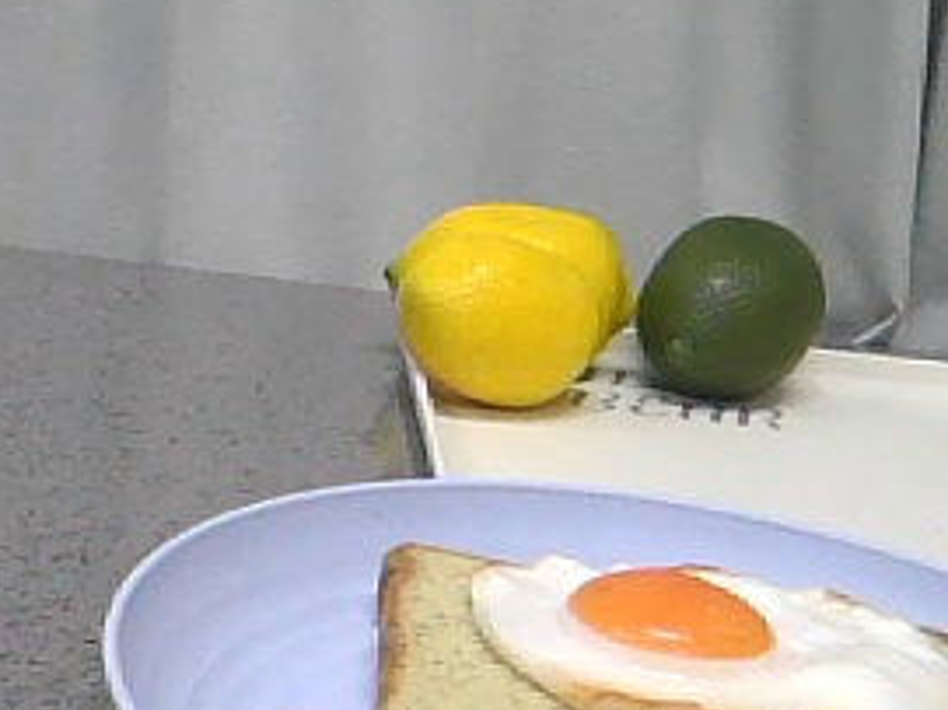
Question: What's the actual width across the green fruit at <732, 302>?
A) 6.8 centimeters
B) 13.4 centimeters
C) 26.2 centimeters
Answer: A

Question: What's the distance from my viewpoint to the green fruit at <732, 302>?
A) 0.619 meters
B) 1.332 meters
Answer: A

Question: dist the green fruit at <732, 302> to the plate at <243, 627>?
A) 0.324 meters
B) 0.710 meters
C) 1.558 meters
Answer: A

